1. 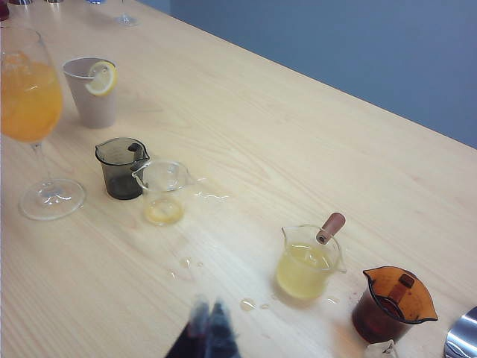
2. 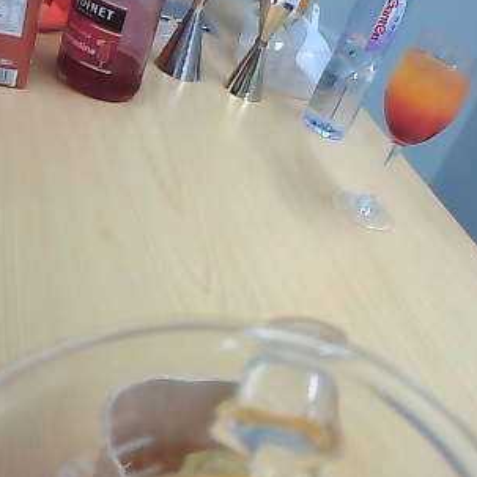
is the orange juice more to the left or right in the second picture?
Right.
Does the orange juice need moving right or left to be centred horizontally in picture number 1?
Right.
